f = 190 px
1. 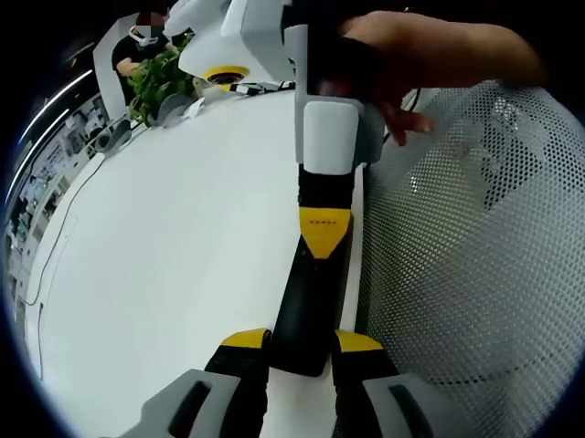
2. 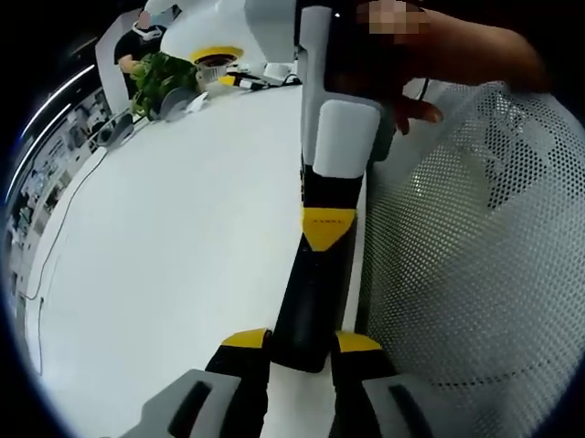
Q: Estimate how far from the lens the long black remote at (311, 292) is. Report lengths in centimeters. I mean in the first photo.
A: Roughly 12.3 centimetres from the viewpoint.
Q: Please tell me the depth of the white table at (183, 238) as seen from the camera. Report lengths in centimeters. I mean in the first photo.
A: Somewhere near 16.6 centimetres.
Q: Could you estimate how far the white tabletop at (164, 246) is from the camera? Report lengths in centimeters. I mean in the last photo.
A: 16.0 centimetres.
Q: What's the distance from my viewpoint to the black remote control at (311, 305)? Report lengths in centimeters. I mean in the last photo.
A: The depth is 11.4 centimetres.
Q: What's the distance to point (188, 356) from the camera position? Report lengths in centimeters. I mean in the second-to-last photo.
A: Approximately 10.5 centimetres.
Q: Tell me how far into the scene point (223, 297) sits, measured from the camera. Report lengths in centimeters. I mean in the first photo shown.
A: Roughly 13.4 centimetres from the viewpoint.
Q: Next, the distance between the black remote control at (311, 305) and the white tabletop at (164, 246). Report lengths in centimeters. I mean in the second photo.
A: About 15.5 centimetres.
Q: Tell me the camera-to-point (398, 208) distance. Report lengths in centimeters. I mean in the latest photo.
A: Its depth is about 14.5 centimetres.
